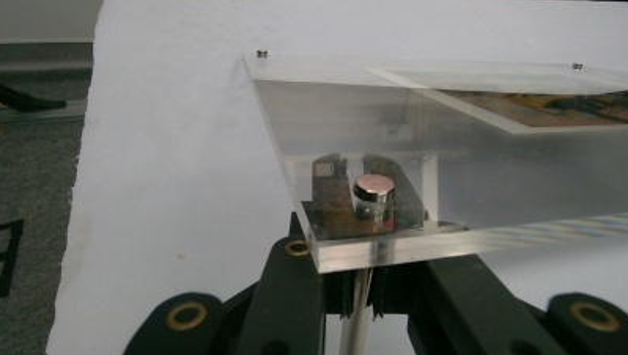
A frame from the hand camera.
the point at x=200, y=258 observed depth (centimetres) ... 15.2
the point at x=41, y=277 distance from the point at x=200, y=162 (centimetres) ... 81.2
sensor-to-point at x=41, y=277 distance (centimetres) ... 75.4
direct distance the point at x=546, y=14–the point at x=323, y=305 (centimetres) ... 56.2
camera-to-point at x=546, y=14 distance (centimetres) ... 45.8
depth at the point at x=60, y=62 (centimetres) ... 113.9
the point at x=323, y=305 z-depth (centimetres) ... 6.2
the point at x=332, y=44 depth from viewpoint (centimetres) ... 30.7
